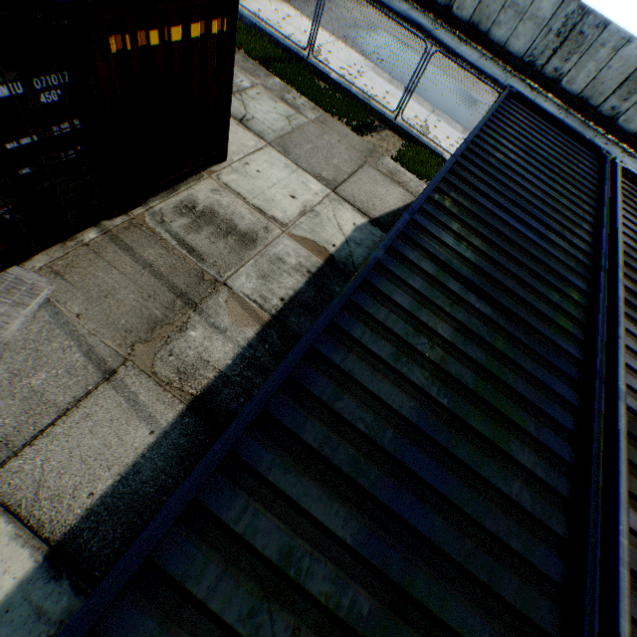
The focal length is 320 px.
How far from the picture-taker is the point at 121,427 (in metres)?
4.25

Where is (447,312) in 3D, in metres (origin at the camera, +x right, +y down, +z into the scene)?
(1.22, -0.06, 3.02)

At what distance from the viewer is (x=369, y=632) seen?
5.52 ft

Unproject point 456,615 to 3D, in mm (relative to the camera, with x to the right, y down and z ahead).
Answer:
(797, 1718, 1842)

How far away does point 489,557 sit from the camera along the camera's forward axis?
6.75 feet

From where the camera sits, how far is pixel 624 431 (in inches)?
111

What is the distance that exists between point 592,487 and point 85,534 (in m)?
5.05

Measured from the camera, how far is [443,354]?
9.04 ft

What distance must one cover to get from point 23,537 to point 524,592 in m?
4.80

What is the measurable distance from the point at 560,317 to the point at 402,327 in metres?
2.12

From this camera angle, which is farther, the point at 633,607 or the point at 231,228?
the point at 231,228

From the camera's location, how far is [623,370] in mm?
3244

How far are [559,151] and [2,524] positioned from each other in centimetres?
1003

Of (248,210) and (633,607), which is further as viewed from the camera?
(248,210)

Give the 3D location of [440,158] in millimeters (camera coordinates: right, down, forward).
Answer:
(4023, -5270, 10508)

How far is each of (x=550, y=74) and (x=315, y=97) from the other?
1625cm

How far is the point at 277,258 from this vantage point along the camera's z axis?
6445 millimetres

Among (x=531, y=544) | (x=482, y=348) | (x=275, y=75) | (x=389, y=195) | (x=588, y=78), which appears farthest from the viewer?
(x=588, y=78)

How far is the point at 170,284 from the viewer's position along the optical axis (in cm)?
545

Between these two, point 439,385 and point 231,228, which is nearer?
point 439,385

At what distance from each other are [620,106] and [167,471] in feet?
85.1

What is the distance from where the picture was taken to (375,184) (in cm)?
875

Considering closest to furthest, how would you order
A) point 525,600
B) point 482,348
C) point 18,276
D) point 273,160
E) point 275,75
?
point 525,600, point 482,348, point 18,276, point 273,160, point 275,75
